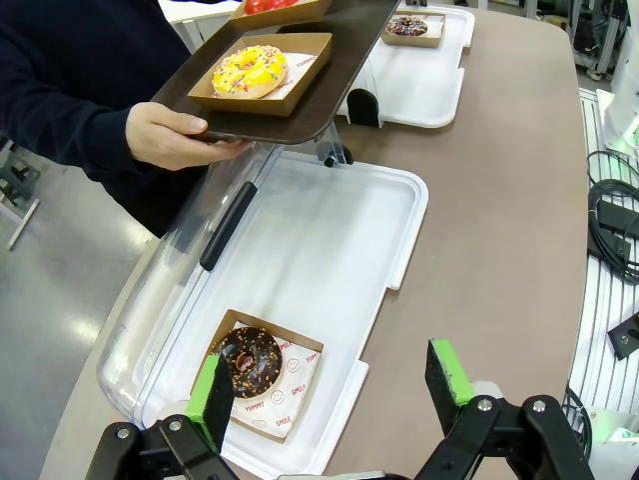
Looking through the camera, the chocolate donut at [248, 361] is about 42.5 cm away.
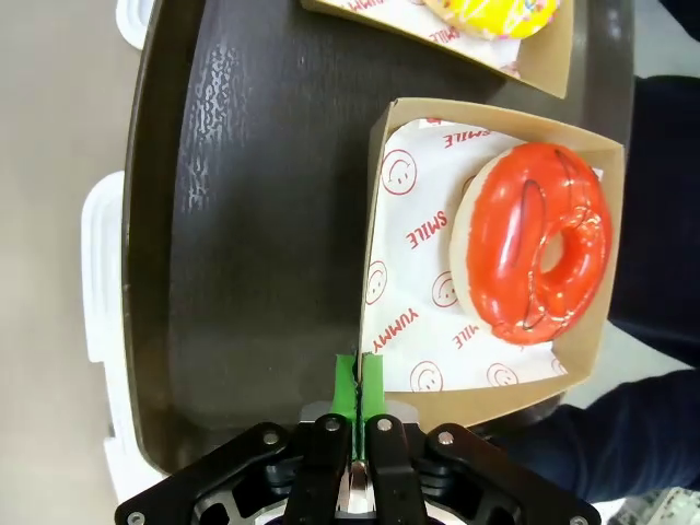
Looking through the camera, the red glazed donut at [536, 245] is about 14.9 cm away.
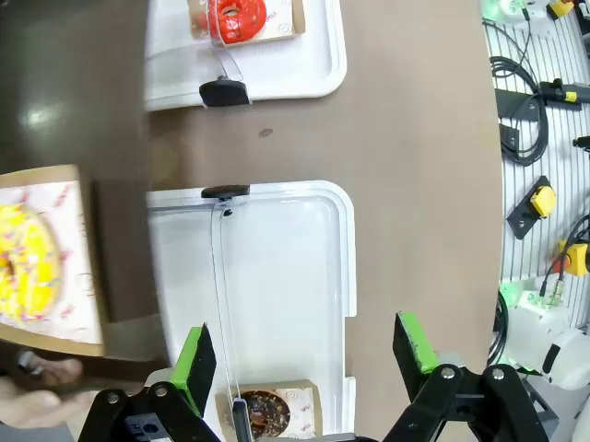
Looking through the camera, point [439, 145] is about 43.2 cm away.
